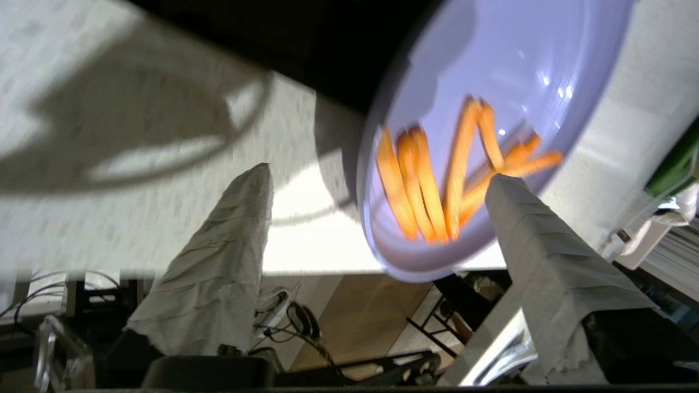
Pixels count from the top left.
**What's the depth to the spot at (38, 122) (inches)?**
The spot at (38, 122) sits about 4.1 in away.

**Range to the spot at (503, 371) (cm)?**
The depth is 74.5 cm.

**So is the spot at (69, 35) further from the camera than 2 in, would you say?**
Yes.

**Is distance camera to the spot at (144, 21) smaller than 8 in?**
Yes.

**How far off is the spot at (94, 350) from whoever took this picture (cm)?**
Estimated at 37.7 cm.

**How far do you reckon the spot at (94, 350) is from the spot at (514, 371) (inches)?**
They're about 31.6 in apart.

